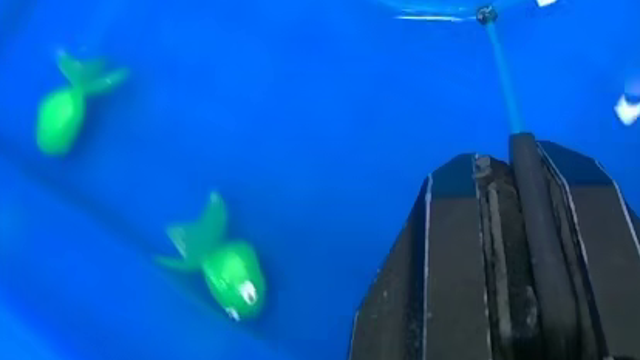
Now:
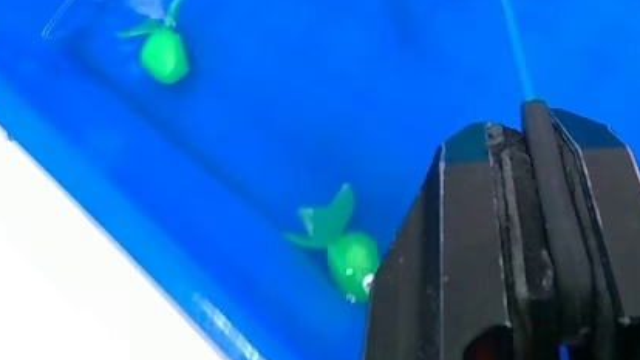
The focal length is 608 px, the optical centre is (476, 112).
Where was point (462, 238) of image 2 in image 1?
on the gripper
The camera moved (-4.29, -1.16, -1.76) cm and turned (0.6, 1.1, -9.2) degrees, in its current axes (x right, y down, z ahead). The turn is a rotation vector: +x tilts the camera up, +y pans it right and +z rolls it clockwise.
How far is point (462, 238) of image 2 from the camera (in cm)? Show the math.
Same point in image 1: it moves with the camera, so can't triangulate
Depth by eye ≈ 6.2 cm
